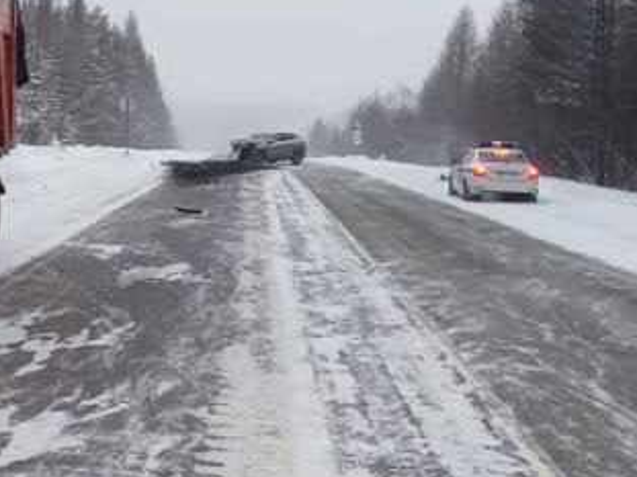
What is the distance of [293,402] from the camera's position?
6.39m

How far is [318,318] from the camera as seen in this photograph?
9242 mm

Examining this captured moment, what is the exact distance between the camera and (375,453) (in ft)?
18.1

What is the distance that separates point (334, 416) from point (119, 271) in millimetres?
5569

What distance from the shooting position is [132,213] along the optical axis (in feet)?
60.1

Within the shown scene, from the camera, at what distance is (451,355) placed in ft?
26.7

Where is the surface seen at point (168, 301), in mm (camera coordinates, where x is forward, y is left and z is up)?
(9563, 1327, -552)

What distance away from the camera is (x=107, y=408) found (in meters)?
5.92

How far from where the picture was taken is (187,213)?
1893 cm

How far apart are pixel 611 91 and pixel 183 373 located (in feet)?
124

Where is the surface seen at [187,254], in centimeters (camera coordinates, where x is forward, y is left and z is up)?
(1306, 160, -20)

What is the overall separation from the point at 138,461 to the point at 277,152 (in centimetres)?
4260

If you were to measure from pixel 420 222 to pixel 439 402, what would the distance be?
44.3 feet

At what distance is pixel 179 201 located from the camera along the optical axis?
858 inches

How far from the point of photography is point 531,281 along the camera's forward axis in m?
12.8

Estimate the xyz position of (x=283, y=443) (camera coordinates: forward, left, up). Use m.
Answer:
(5.56, 0.22, -0.98)
